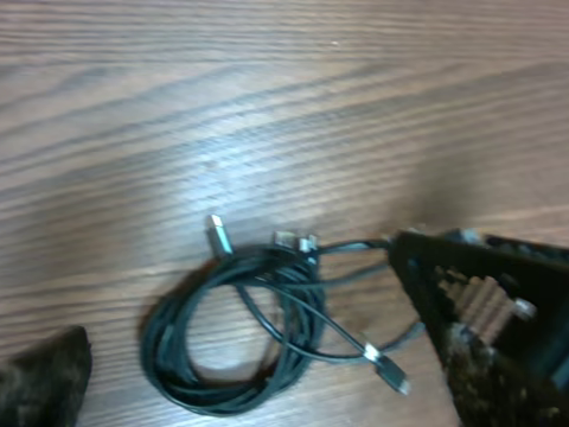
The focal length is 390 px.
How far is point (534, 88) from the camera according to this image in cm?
32.0

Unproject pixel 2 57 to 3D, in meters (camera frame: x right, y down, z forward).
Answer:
(-0.153, -0.084, 0.203)

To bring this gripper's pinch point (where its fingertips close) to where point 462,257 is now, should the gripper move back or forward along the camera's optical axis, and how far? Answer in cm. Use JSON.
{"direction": "forward", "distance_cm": 6.3}

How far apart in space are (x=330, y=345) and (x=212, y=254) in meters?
0.107

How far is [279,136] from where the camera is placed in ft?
0.831

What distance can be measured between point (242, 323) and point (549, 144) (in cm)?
29.3

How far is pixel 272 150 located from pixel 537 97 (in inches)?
9.25

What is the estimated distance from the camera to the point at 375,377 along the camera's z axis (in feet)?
0.933

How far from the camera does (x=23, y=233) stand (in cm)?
20.9

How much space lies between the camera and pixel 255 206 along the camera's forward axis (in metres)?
0.250

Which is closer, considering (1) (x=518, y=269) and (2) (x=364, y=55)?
(1) (x=518, y=269)

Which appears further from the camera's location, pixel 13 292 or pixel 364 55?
pixel 364 55

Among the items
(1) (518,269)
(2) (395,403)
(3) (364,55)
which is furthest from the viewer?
(2) (395,403)

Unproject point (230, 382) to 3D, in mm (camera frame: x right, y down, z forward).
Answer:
(-36, 111, 250)

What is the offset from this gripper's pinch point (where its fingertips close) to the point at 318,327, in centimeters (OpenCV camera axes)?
(2.5, 4.1, 15.8)

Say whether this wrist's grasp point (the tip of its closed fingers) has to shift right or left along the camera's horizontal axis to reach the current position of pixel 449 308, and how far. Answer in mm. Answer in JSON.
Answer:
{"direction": "right", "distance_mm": 72}

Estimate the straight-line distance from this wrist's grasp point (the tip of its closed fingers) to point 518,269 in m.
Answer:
0.097

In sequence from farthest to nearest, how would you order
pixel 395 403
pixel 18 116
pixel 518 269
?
pixel 395 403 → pixel 18 116 → pixel 518 269

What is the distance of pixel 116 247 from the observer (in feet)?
0.738

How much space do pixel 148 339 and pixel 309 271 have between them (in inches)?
4.15

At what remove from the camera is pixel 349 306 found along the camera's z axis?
27.5cm

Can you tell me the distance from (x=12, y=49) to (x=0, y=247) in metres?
0.108

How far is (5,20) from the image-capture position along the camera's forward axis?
0.665ft

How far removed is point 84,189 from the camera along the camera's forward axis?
0.716ft

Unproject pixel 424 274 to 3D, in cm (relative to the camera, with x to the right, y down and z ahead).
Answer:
(6.3, 2.7, 17.4)

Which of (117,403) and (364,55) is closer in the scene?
(117,403)

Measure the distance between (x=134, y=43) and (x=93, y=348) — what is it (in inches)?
7.13
